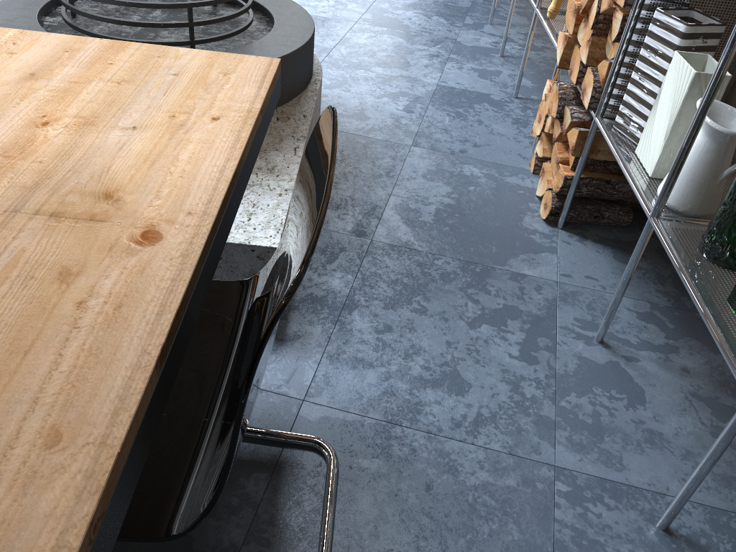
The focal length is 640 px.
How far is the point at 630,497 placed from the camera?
1.41 m

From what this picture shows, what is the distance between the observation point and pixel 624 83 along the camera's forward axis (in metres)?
1.92

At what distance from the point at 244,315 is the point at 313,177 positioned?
363 mm

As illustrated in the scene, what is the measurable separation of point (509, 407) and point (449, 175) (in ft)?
3.69

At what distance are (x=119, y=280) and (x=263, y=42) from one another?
66.1 inches

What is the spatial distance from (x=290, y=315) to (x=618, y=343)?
3.03 ft

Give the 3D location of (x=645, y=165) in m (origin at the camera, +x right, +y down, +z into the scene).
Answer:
(0.75, -0.29, 1.72)

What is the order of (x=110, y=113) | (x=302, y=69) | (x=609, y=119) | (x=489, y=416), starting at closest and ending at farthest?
(x=110, y=113)
(x=489, y=416)
(x=609, y=119)
(x=302, y=69)

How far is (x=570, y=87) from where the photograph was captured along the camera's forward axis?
7.28ft

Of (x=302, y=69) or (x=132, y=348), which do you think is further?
(x=302, y=69)

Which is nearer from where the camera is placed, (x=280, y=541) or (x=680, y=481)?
(x=280, y=541)

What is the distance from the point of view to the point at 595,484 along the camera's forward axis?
1423 millimetres

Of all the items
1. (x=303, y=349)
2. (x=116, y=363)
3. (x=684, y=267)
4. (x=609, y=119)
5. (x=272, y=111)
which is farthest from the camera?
(x=609, y=119)

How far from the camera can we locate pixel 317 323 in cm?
174

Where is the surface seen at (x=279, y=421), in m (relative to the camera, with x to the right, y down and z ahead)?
(-0.20, 0.34, 1.47)

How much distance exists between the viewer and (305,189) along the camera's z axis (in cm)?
87

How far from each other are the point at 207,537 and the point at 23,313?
0.75m

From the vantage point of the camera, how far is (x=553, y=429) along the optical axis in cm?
153

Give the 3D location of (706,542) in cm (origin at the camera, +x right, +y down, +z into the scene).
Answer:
(71, 56, 134)

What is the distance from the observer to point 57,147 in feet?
3.04

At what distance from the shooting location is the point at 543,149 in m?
2.42

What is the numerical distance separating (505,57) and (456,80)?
1.69 feet

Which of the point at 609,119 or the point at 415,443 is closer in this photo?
the point at 415,443
